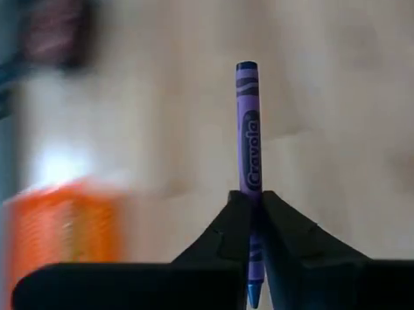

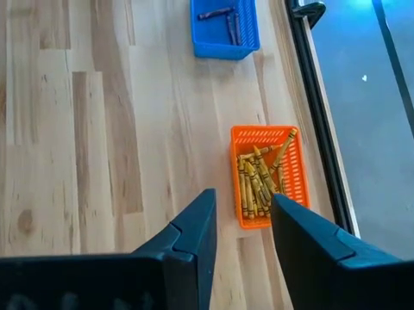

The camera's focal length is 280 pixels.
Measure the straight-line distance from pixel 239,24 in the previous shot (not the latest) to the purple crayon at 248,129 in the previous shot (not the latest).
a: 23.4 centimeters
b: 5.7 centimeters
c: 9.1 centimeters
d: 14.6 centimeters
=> a
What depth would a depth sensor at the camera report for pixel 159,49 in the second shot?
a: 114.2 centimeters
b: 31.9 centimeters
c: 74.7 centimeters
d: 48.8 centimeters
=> d
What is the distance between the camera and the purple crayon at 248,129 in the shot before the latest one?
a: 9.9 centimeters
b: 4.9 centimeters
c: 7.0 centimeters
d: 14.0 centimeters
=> a
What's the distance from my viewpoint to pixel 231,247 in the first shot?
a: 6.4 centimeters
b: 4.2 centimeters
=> a
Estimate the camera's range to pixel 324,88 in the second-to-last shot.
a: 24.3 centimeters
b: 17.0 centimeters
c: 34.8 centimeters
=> a
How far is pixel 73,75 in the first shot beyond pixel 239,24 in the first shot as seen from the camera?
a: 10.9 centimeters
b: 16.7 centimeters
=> a
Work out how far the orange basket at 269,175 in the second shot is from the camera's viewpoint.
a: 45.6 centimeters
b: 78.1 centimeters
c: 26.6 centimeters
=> a
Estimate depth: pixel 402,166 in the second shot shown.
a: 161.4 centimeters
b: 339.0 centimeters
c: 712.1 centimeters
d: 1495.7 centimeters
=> a
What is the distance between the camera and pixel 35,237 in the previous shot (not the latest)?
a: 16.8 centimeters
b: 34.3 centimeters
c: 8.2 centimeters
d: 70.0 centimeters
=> b
